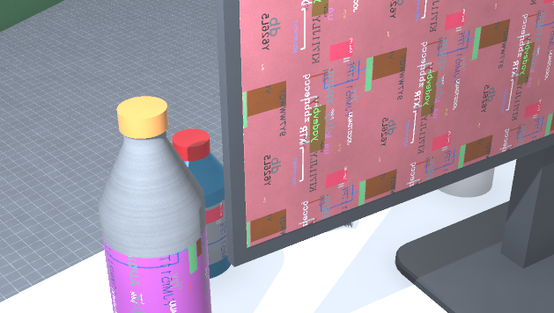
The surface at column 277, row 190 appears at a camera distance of 450 millimetres.
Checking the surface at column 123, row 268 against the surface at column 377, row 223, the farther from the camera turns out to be the surface at column 377, row 223.
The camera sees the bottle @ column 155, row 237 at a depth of 469 millimetres.
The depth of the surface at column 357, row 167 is 478 millimetres.
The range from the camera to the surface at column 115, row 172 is 472 millimetres.
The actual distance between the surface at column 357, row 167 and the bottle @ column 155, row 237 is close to 130 millimetres.
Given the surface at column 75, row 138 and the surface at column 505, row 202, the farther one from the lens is the surface at column 75, row 138.
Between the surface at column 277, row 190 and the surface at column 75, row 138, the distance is 1864 millimetres.
